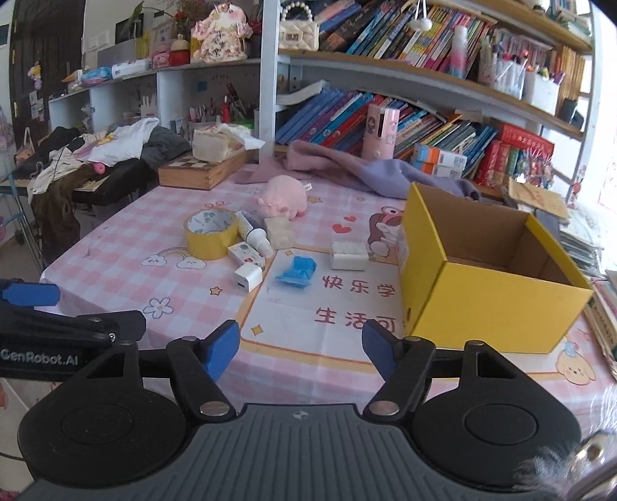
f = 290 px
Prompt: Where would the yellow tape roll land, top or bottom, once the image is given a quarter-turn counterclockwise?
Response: Bottom

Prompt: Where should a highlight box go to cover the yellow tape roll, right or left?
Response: Left

